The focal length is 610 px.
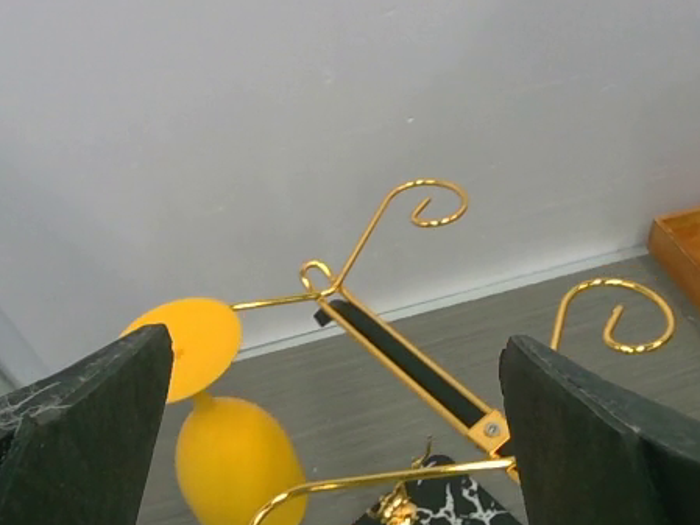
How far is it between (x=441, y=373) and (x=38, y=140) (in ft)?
1.292

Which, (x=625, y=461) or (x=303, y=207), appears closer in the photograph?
(x=625, y=461)

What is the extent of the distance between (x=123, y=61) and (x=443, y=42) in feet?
0.860

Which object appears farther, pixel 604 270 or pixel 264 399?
pixel 604 270

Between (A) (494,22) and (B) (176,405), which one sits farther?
(B) (176,405)

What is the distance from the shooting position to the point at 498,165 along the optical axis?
619mm

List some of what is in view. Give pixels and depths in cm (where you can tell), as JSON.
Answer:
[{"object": "rack", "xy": [406, 362], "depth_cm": 31.8}, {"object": "orange wine glass", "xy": [219, 440]}]

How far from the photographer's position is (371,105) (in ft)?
1.791

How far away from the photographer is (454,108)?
0.565 m

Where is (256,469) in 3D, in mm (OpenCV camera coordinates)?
(-58, 128, 374)

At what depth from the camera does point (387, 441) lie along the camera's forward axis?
1.937ft

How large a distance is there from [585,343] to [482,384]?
119 millimetres

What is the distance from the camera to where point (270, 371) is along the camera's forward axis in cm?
67.3

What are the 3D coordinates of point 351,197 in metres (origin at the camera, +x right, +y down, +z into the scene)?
(0.001, -0.065, 0.607)

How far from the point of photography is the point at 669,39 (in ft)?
1.844

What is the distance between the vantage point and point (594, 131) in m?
0.615

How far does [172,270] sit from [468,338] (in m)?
0.322

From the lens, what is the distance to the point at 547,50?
1.790ft
